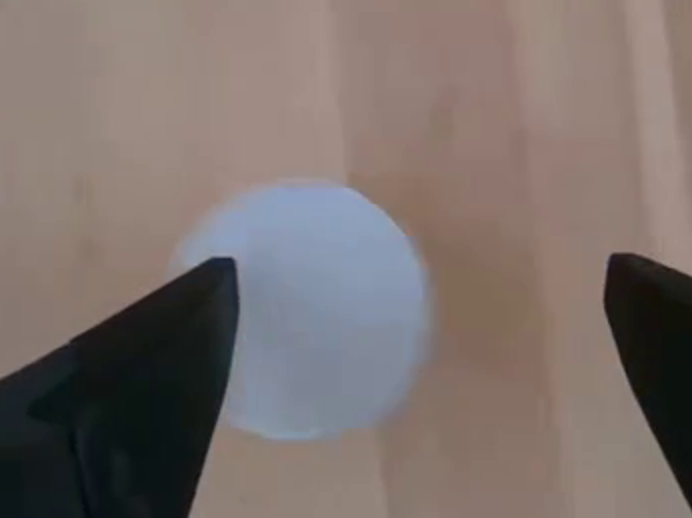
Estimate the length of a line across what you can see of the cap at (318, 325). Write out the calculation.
True size: about 4.4 cm
Opposite edges: (274, 185), (352, 429)
Size in pixels = sqrt((352 - 274)^2 + (429 - 185)^2) = 256 px
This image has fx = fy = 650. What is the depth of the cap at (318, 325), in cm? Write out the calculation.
Distance from the camera = focal length * true size / size in pixels = 650 * 4.4 / 256 = 11.2 cm
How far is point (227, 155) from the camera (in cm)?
18.4
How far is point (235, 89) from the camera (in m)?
0.19
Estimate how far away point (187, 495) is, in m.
0.08
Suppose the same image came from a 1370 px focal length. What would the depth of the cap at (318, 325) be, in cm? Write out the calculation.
Distance from the camera = focal length * true size / size in pixels = 1370 * 4.4 / 256 = 23.5 cm
